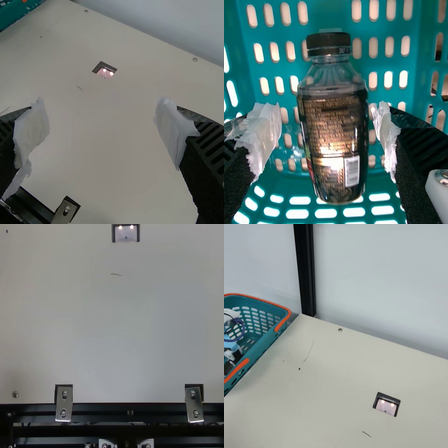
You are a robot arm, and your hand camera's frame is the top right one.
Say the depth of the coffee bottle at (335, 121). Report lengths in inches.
It's 5.9 in away.

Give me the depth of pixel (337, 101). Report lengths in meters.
Pixel (337, 101) sits about 0.146 m away.

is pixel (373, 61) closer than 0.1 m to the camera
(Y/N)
N

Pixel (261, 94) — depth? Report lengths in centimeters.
Roughly 21.8 cm.

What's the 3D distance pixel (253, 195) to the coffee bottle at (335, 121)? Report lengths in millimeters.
That's roughly 151 mm.

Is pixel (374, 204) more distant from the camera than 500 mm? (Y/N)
N

